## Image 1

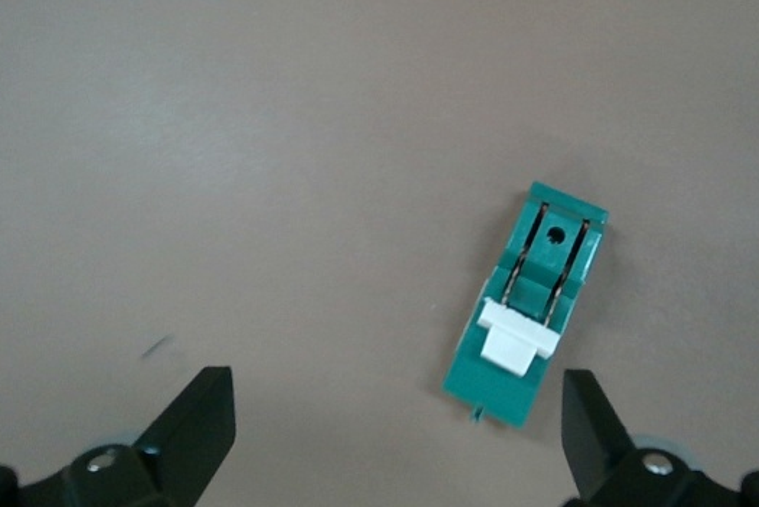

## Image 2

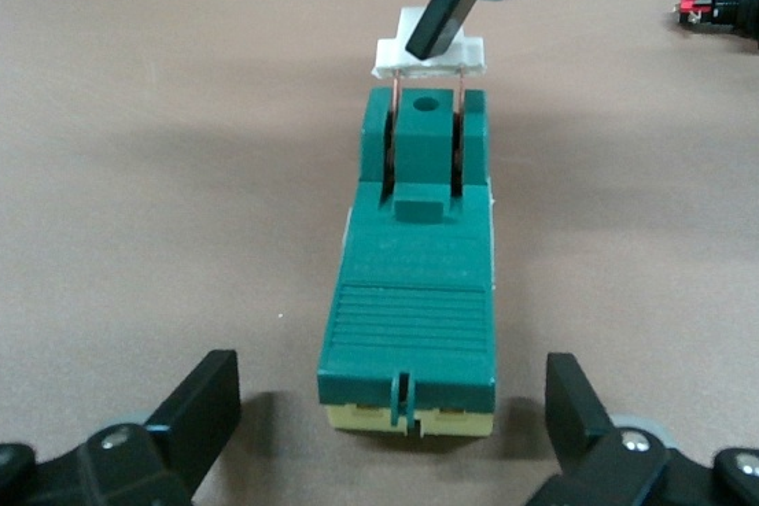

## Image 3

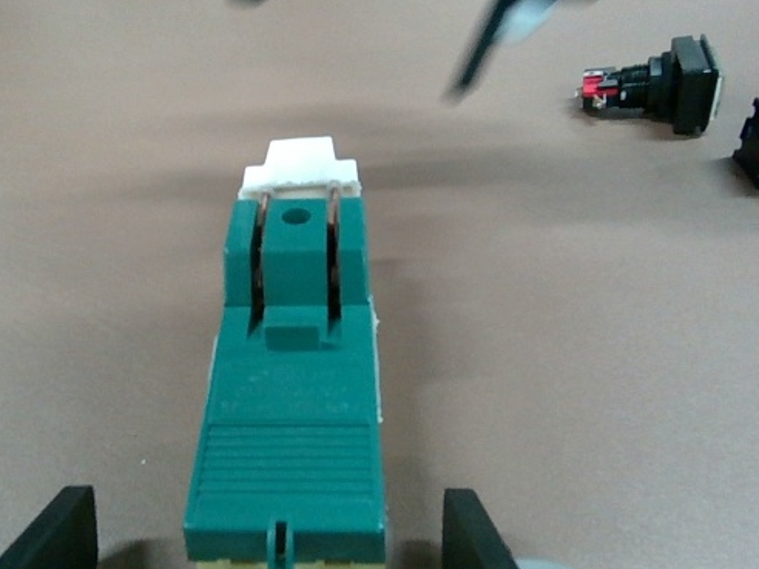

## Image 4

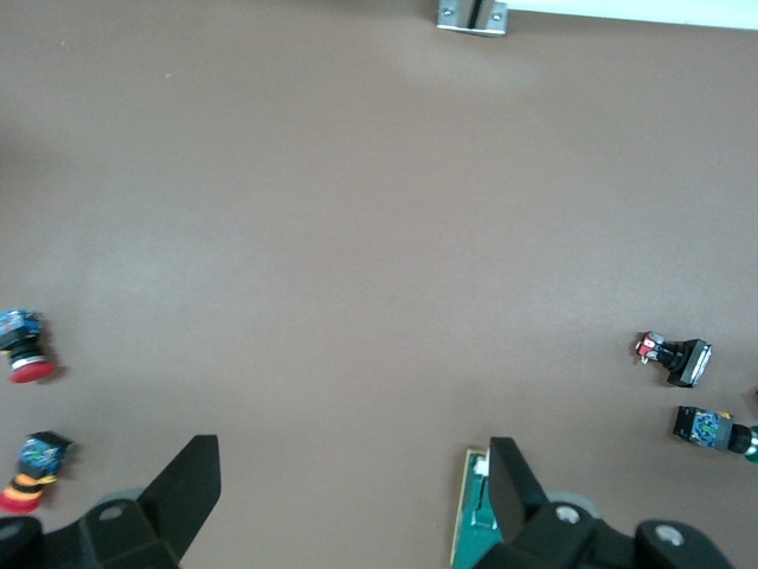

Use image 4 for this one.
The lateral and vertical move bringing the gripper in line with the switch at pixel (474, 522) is 4.0 inches to the right and 7.6 inches down.
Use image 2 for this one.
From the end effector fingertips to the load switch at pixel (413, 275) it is 1.7 inches.
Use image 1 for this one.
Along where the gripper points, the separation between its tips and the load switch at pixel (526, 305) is 4.2 inches.
